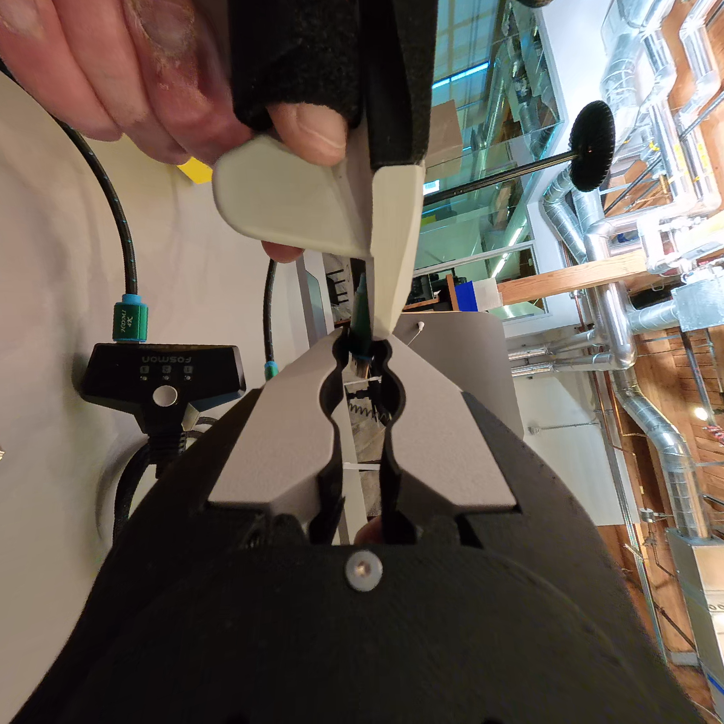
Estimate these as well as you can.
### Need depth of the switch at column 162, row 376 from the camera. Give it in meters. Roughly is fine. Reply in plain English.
The range from the camera to the switch at column 162, row 376 is 0.21 meters.

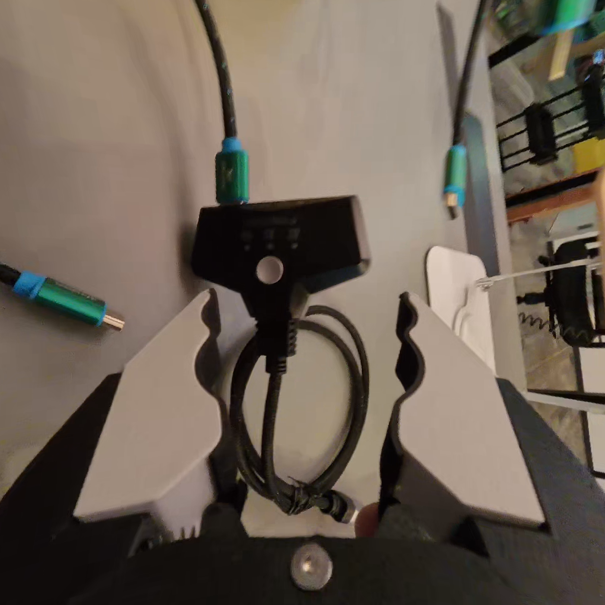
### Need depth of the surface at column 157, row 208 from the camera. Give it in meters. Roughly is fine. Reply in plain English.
The range from the camera to the surface at column 157, row 208 is 0.20 meters.

